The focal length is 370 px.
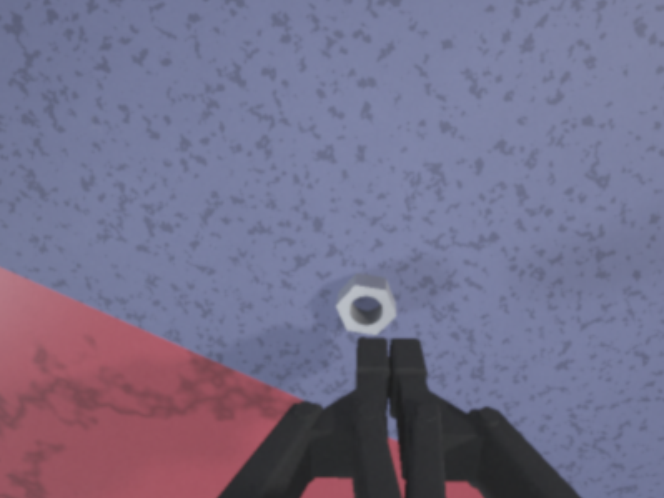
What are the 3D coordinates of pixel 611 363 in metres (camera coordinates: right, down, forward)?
(0.115, 0.047, 0.143)

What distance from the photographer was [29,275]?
156 millimetres

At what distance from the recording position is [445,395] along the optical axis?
15.8 cm

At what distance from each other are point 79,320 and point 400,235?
5.41 inches

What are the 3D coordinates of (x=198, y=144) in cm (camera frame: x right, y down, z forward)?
(-4.4, -3.5, 12.7)

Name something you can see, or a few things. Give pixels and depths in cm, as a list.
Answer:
- nut (366, 317): 14.1 cm

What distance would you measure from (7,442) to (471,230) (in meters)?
0.24

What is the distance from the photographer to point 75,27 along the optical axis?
0.12 m

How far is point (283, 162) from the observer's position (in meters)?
0.13

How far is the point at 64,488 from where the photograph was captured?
20.8cm

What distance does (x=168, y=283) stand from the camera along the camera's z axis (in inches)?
5.93

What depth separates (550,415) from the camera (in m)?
0.16

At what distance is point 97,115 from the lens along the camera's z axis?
128 millimetres

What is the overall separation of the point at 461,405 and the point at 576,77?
13.3 cm

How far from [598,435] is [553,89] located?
151 mm
